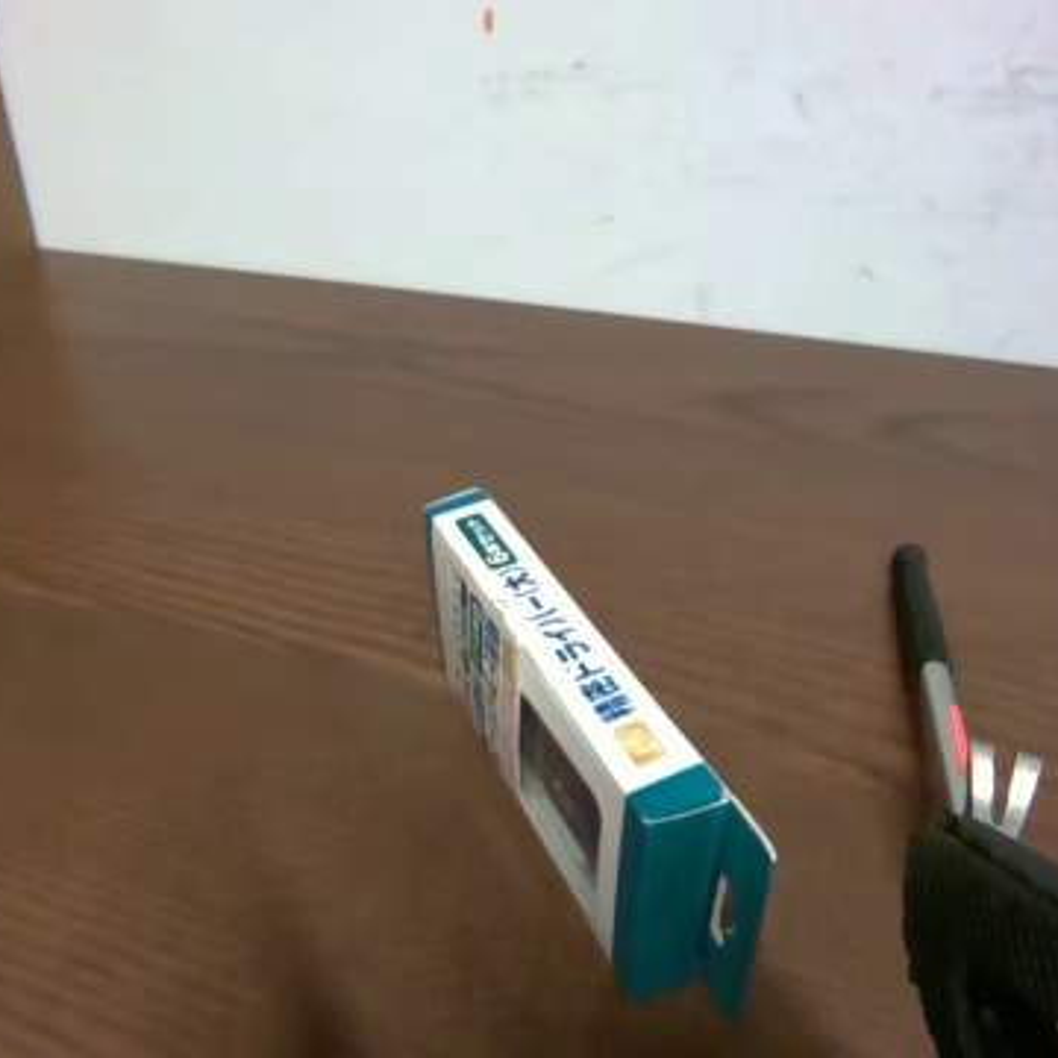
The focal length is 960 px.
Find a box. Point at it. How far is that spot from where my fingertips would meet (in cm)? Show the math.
Where the fingertips would meet: pixel (422, 868), depth ≈ 9.5 cm
Box: pixel (650, 836), depth ≈ 20.6 cm
Ahead = object depth - fingertip depth = 20.6 - 9.5 = 11.1 cm
Right of the fingertips ≈ 4.8 cm
Down from the fingertips ≈ 3.2 cm
Straight-line distance = √(ahead² + right² + down²) = √(11.1² + 4.8² + 3.2²) = 12.5 cm
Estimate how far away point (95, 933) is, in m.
0.267
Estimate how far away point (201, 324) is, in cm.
61.0
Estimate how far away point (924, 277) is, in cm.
54.4
